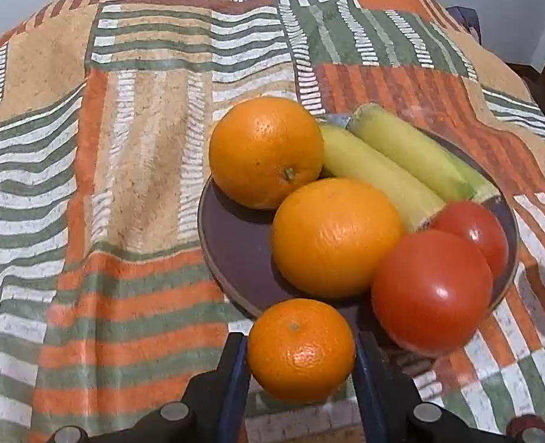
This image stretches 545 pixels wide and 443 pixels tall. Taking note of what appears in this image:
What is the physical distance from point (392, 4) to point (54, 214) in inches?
17.52

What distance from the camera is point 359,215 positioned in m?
0.16

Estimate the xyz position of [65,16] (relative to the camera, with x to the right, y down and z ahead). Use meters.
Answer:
(-0.226, -0.222, 0.302)

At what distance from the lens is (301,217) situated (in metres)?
0.16

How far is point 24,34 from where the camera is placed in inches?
11.83

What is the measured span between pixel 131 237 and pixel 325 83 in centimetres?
20.8

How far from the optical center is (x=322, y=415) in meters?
0.15

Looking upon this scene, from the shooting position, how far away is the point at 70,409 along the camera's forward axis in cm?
14.1

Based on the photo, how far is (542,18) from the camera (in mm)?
1346

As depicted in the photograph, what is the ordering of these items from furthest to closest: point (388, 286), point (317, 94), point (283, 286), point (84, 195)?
1. point (317, 94)
2. point (84, 195)
3. point (283, 286)
4. point (388, 286)

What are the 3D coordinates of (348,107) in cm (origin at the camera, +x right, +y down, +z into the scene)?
(6.3, -9.8, 29.7)

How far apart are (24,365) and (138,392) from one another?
67 millimetres

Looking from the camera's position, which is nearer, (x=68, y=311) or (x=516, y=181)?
(x=68, y=311)

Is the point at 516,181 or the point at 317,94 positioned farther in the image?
the point at 317,94

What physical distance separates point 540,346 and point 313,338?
0.15 meters

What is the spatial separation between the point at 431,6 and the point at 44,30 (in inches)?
20.21

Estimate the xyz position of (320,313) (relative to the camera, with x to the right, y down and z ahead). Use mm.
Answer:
(15, 28, 109)

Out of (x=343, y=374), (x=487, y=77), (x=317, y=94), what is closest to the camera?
(x=343, y=374)

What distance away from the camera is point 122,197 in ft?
0.68

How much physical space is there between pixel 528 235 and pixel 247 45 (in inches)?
11.70

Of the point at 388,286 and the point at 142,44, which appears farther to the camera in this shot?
the point at 142,44

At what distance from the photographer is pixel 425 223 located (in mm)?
176

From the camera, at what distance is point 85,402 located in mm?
144
